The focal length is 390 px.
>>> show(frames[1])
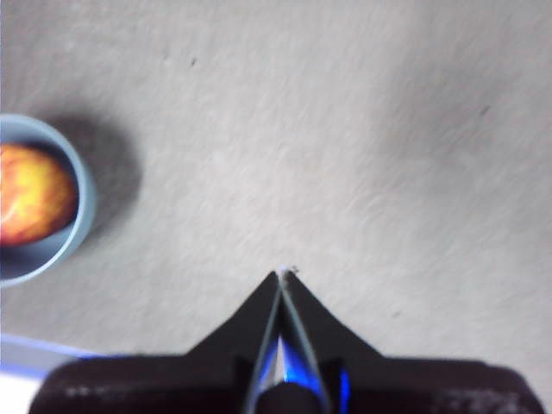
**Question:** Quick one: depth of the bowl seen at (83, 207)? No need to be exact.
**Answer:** 27 centimetres.

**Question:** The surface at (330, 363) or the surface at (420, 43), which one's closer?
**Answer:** The surface at (330, 363).

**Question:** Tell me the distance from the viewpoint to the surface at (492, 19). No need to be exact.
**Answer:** 34 centimetres.

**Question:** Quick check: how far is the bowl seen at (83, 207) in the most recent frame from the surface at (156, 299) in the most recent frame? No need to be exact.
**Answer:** 10 centimetres.

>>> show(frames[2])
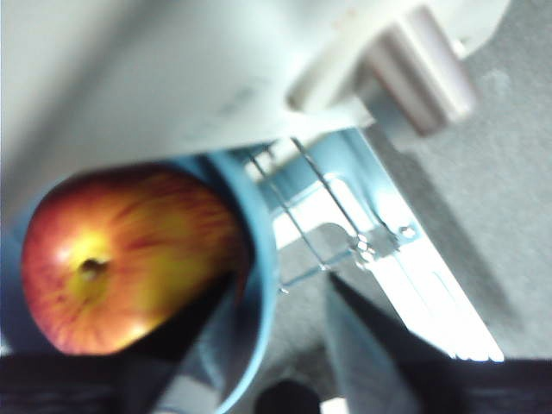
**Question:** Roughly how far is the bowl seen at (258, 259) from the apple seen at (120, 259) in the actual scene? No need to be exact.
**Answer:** 4 centimetres.

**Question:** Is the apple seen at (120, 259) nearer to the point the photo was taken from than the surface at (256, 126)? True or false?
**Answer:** False.

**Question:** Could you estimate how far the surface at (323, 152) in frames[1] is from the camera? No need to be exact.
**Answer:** 33 centimetres.

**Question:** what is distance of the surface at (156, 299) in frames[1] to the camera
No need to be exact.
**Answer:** 32 centimetres.

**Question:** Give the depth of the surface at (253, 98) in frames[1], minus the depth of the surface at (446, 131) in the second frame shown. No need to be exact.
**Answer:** 13 centimetres.

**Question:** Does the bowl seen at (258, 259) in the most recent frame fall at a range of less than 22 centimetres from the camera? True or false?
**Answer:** True.

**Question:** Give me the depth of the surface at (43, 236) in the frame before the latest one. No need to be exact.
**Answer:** 29 centimetres.

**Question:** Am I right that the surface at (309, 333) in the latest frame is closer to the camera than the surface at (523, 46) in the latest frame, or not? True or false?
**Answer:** False.

